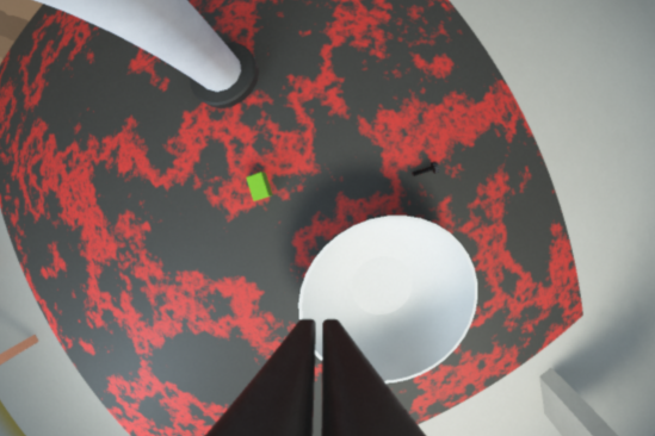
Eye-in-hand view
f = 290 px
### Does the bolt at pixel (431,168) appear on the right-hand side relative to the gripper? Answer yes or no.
yes

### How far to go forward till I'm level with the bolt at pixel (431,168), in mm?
Still 251 mm.

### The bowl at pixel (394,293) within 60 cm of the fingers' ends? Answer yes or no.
yes

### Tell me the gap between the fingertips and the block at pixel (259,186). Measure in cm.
I'd put it at 25.2 cm.

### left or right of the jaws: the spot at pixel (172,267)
For the spot at pixel (172,267), it's left.

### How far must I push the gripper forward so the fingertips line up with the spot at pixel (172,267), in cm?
25.7 cm or so.

